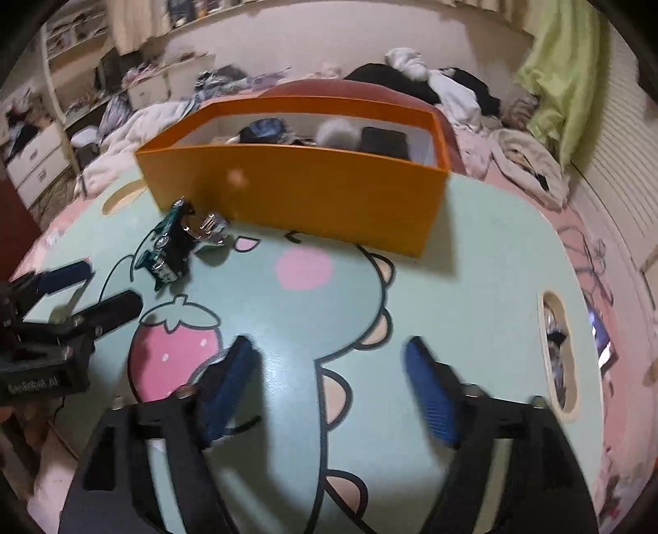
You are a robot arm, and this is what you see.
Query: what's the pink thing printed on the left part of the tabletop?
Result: It's a drawing of a strawberry.
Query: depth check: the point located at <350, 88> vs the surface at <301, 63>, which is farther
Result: The surface at <301, 63>.
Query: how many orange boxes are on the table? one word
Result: One
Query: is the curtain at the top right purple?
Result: No, it's light green.
